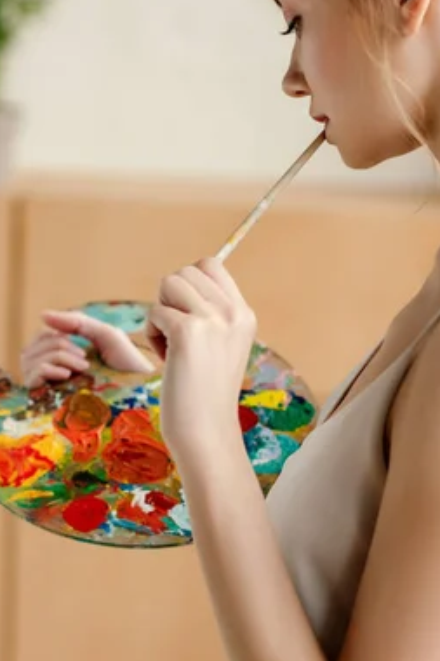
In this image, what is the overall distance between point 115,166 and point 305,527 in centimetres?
180

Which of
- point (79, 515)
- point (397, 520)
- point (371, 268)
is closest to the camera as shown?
point (397, 520)

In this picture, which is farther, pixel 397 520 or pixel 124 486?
pixel 124 486

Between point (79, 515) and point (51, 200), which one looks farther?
point (51, 200)

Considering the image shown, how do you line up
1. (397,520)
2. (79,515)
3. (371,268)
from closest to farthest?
(397,520), (79,515), (371,268)

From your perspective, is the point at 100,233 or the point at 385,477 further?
the point at 100,233

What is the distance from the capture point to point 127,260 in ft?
7.93

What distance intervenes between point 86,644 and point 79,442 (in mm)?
1382

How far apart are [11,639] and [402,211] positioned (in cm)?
99

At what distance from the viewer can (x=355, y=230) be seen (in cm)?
239

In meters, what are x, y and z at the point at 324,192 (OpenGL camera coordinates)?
(0.18, 0.24, -2.59)

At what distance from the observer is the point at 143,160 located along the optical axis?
8.80ft

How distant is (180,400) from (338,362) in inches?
60.1

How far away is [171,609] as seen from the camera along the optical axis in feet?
8.30

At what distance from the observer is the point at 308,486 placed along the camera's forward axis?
96cm

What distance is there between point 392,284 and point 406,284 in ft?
0.07

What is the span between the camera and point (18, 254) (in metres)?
2.45

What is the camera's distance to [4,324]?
248 centimetres

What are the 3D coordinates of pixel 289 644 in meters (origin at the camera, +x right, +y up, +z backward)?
(0.04, -0.18, -0.87)

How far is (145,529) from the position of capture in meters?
1.15

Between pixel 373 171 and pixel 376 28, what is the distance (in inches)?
68.0

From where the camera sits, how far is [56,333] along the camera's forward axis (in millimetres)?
1292

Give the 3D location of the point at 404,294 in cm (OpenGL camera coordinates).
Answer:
(30, 6, -240)
